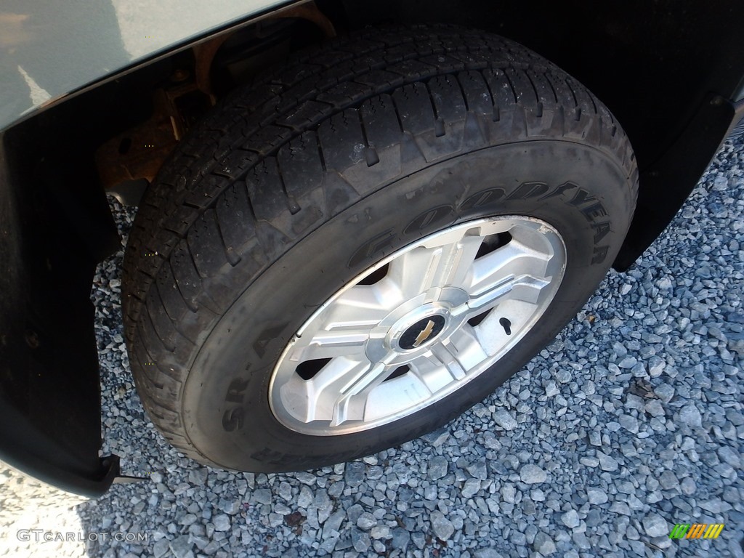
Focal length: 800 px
Given the silver alloy wheel and the tire at 353,213, return the one closer to the camera. Answer: the tire
How far is the wheel center cap from me, looking through this camera? Answer: 1253mm
Actual length of the tire sidewall, please. Answer: 676mm
Before I go further, how long is the silver alloy wheel? Answer: 522mm
